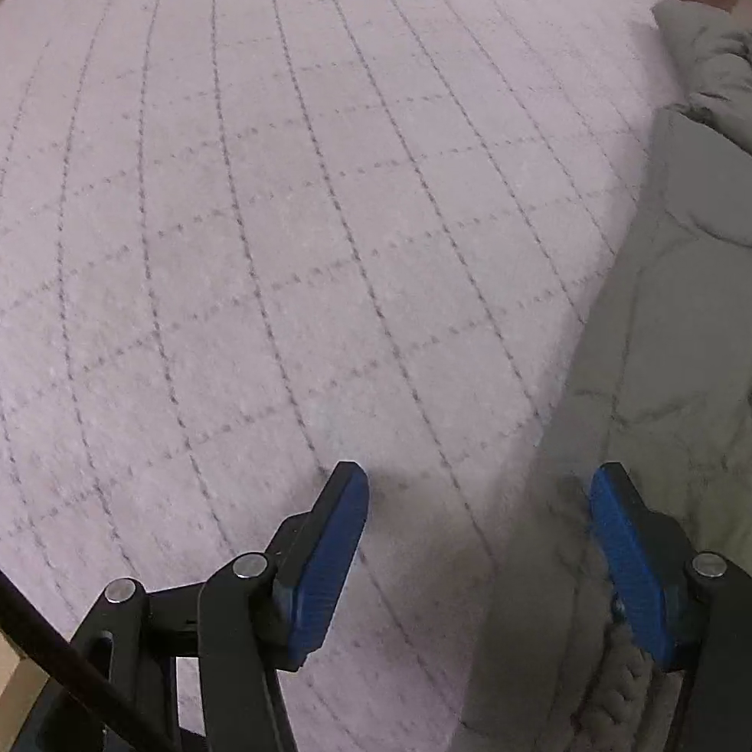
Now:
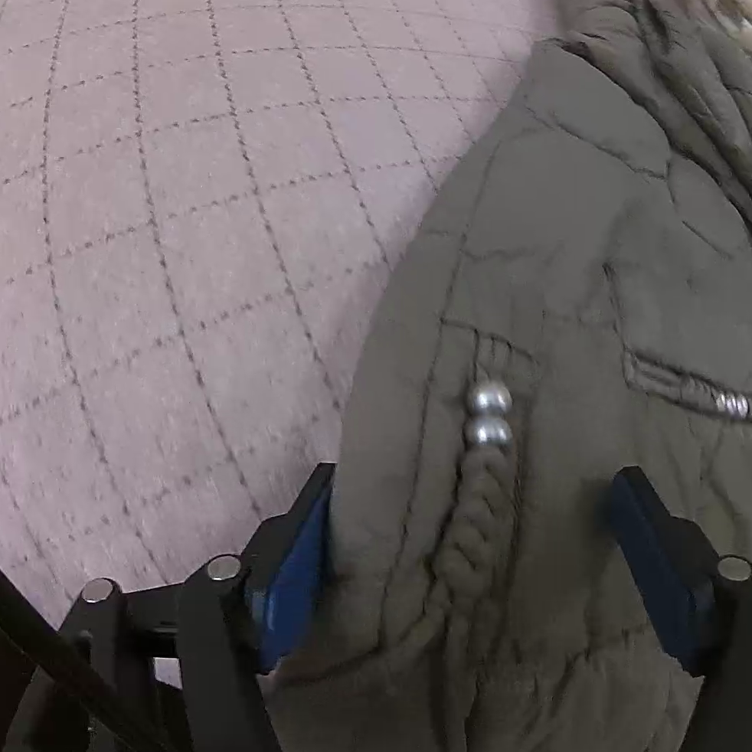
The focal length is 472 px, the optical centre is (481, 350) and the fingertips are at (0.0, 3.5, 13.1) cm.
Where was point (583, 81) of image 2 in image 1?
[714, 162]
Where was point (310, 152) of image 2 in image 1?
[447, 297]
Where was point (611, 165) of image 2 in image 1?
[750, 263]
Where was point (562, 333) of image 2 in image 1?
[706, 484]
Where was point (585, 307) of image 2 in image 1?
[729, 449]
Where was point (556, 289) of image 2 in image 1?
[703, 438]
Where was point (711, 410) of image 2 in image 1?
out of view
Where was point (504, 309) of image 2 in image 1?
[652, 472]
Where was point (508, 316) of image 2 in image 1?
[656, 480]
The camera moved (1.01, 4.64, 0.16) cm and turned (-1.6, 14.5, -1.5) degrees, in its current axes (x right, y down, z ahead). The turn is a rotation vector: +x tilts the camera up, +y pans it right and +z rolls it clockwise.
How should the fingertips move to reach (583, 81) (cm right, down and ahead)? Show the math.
In image 1: (714, 162)
Lens distortion: too large to triangulate
Depth ≈ 22.5 cm
Right of the camera ≈ 5.7 cm
Down from the camera ≈ -14.8 cm
Offset = (right, down, depth) - fingertips = (5.7, -14.8, 22.5) - (0.0, 3.5, 13.1) = (5.7, -18.3, 9.4) cm
Between the fingers? no
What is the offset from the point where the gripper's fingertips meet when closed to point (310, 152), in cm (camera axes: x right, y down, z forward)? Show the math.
In image 1: (447, 297)
Lens distortion: too large to triangulate
Depth ≈ 14.6 cm
Right of the camera ≈ -5.9 cm
Down from the camera ≈ -6.9 cm
Offset = (right, down, depth) - fingertips = (-5.9, -6.9, 14.6) - (0.0, 3.5, 13.1) = (-5.9, -10.4, 1.5) cm
Between the fingers? no
